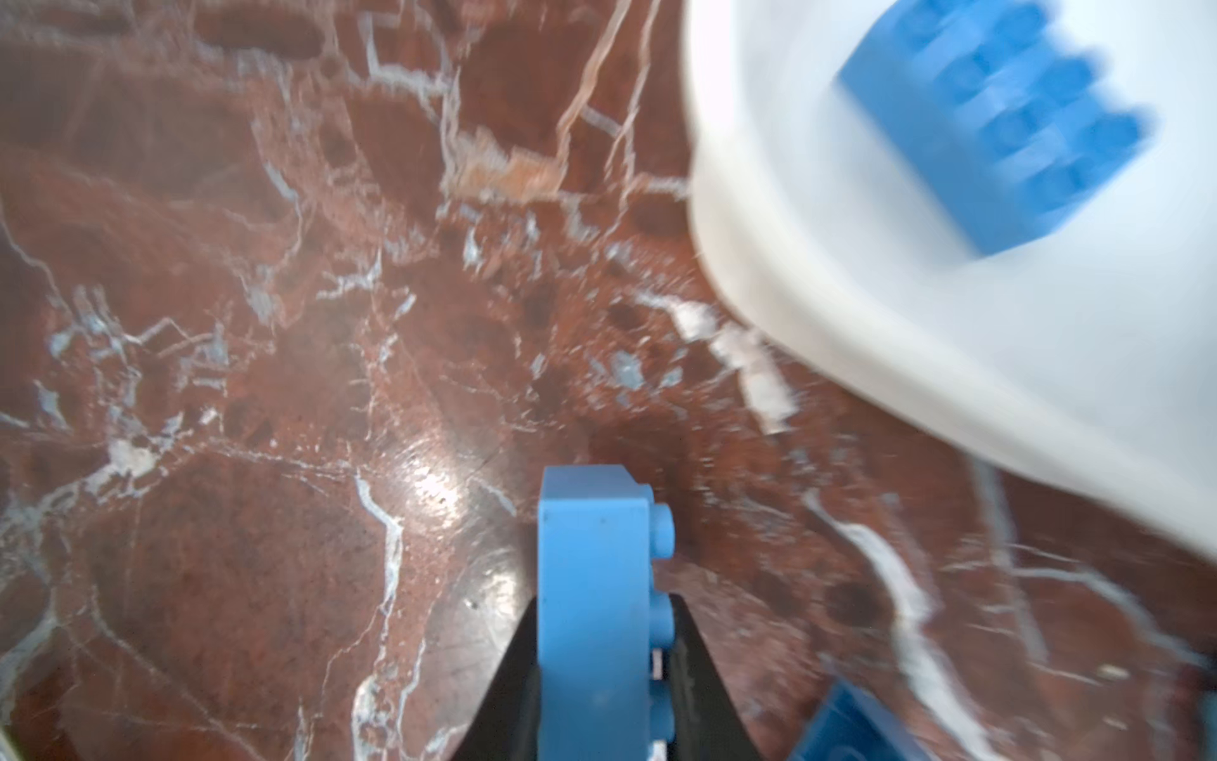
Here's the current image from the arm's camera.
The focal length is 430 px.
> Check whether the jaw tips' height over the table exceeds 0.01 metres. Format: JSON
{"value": true}
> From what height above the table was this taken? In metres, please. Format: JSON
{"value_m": 0.123}
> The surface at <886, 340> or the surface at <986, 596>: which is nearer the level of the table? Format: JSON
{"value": "surface at <986, 596>"}
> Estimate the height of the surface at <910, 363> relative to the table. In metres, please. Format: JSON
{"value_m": 0.065}
